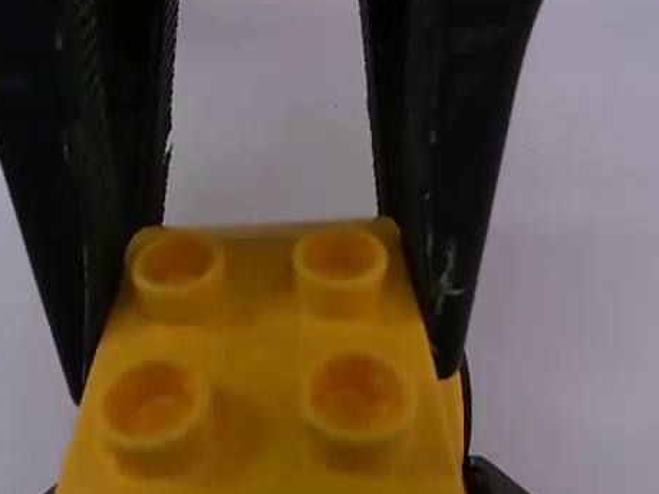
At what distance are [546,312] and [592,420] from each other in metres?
0.029

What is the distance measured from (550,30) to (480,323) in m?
0.179

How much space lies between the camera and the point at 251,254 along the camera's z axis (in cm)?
7.2

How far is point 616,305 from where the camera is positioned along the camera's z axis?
0.464 ft

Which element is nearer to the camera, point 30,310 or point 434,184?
point 434,184

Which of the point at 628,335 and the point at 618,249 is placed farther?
the point at 618,249

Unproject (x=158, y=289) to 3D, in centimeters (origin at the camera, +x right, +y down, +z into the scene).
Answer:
(-2.0, 0.5, 6.3)

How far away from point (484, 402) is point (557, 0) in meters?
0.237

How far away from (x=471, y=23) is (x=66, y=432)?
0.106 m

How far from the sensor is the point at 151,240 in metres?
0.070

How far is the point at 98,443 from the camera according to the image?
0.052 metres

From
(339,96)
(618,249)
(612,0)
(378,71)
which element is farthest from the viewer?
(612,0)

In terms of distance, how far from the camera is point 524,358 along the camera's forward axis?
5.07 inches

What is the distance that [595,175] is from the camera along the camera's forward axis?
0.594 ft

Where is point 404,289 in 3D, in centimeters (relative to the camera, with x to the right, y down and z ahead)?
(0.9, 0.5, 6.8)

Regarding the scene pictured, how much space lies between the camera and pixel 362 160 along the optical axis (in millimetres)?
186

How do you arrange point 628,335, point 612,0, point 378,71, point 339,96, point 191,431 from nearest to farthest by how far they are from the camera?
1. point 191,431
2. point 378,71
3. point 628,335
4. point 339,96
5. point 612,0

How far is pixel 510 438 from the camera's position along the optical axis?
4.49 inches

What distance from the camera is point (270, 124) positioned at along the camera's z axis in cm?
20.2

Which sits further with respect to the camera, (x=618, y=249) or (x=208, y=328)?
(x=618, y=249)

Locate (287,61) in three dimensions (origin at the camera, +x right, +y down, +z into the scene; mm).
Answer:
(-18, -77, 239)

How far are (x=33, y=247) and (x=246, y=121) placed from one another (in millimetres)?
152

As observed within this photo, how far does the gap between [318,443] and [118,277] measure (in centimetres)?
3.3
